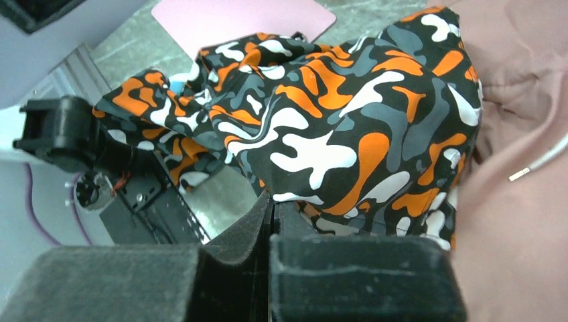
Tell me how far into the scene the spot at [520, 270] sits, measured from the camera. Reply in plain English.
The spot at [520, 270] lies at roughly 246mm from the camera.
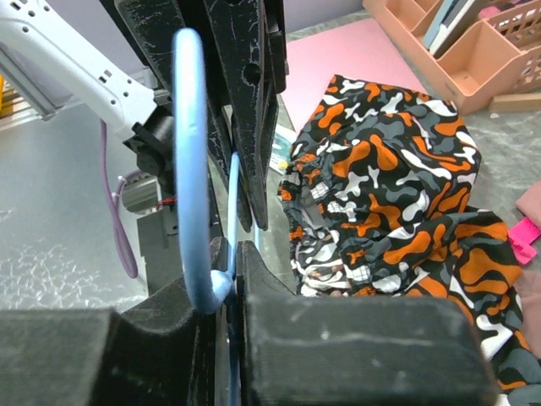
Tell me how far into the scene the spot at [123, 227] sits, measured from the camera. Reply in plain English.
The spot at [123, 227] lies at roughly 555mm from the camera.
